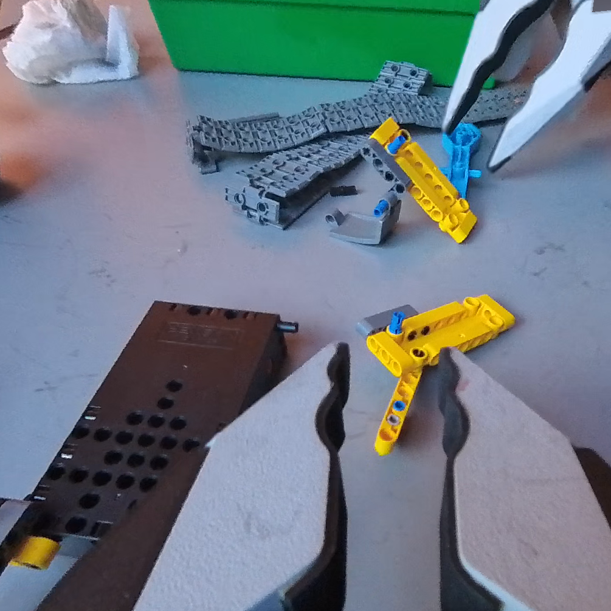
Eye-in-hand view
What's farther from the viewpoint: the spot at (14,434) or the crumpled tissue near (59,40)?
The crumpled tissue near (59,40)

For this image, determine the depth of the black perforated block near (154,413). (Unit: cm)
18.6 centimeters

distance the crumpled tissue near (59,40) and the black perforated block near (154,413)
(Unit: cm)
37.7 centimeters

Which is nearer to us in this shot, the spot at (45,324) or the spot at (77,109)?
The spot at (45,324)

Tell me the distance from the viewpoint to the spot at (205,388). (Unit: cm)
19.2 centimeters

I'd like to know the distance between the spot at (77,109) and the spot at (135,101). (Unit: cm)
4.1 centimeters

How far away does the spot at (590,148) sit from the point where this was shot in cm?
33.6 centimeters

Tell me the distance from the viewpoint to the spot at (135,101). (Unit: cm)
44.1 centimeters

